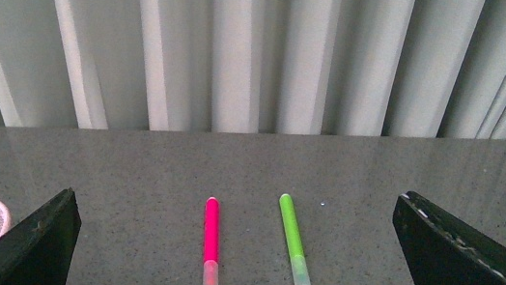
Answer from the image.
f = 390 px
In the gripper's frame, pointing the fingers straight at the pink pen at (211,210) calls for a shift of 1 cm right and 26 cm down.
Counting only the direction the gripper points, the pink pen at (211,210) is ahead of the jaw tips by 27 cm.
